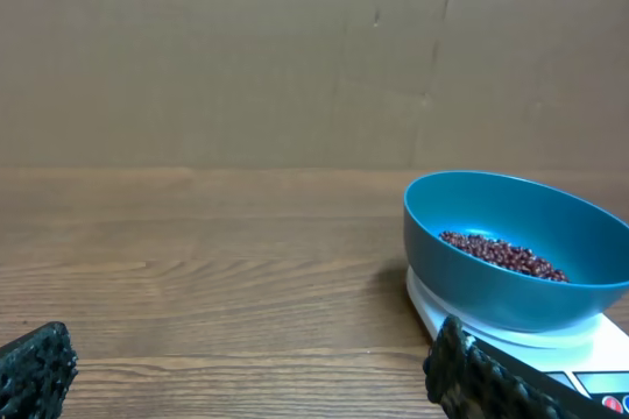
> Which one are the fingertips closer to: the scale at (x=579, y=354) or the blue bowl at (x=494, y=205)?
scale
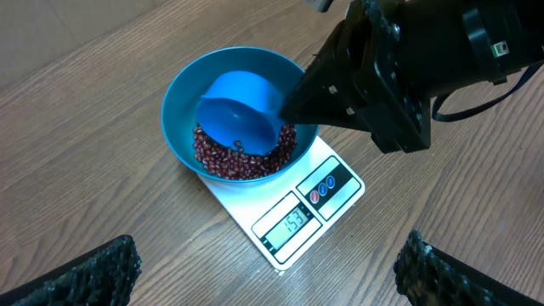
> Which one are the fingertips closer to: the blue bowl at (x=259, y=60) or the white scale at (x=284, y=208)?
white scale
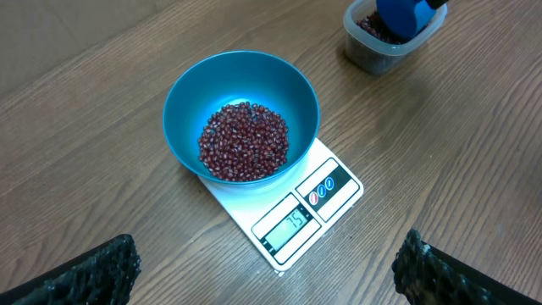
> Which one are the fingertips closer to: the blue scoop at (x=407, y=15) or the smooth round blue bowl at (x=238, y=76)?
smooth round blue bowl
